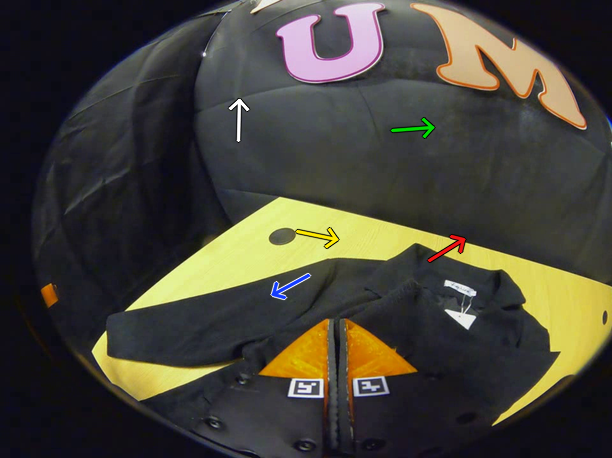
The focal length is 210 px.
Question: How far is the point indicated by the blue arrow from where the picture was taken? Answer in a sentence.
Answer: From where the picture was taken, the point indicated by the blue arrow is about 25.9 cm away.

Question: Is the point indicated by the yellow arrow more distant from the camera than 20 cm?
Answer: yes

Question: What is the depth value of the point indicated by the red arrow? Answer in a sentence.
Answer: From the viewpoint of this photo, the point indicated by the red arrow is 34.8 cm away.

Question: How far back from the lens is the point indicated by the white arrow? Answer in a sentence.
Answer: The point indicated by the white arrow has a depth from the camera of 49.2 cm.

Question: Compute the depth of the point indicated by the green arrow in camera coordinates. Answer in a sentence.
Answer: From where the picture was taken, the point indicated by the green arrow is about 28.0 cm away.

